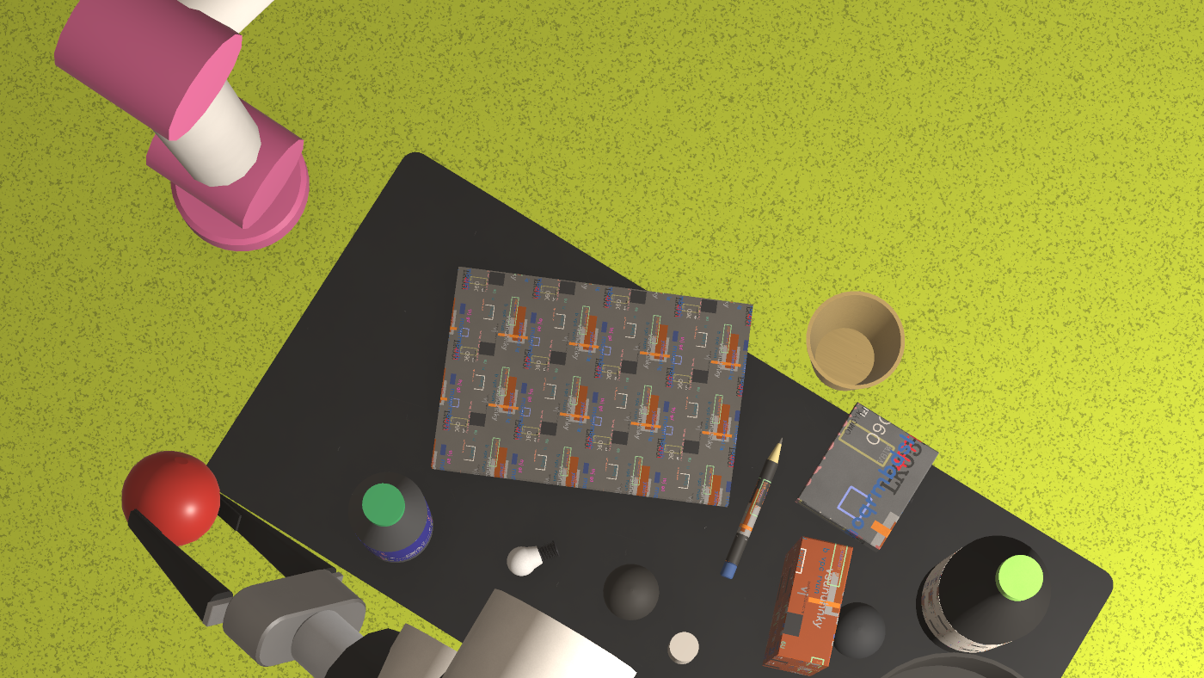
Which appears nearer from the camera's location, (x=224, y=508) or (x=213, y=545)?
(x=224, y=508)

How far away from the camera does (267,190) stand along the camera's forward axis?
2.34 meters

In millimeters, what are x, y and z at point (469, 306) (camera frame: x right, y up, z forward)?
(-102, 25, 2449)

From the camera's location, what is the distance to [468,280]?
245.2cm

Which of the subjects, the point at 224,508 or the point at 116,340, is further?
the point at 116,340

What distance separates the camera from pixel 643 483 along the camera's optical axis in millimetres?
2430

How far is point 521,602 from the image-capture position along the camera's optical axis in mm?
1983

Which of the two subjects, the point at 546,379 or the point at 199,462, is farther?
the point at 546,379

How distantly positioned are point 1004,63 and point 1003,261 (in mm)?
159

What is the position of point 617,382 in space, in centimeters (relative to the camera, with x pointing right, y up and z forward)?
(1.2, -3.3, 244.2)

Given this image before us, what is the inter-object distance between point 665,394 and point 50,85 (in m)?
0.54

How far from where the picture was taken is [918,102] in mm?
2494

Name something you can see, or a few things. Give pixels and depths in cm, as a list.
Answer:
- ball [630, 592]: 238.9 cm
- book [592, 386]: 244.1 cm

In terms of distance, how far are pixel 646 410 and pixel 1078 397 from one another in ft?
1.10

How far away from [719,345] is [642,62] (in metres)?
0.24

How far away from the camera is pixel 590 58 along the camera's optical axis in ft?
8.19

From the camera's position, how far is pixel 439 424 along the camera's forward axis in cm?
243.5

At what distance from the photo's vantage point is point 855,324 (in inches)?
96.45
